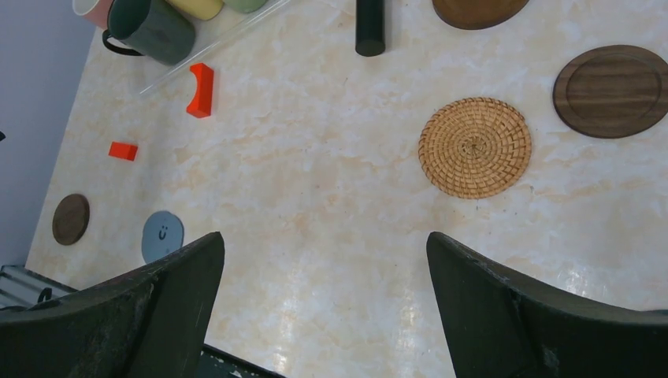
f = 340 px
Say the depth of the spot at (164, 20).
about 49.3 centimeters
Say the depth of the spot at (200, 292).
about 11.9 centimeters
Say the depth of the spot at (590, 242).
about 29.7 centimeters
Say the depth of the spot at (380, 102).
about 40.2 centimeters
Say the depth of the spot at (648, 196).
about 28.7 centimeters
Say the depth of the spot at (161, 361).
about 9.2 centimeters
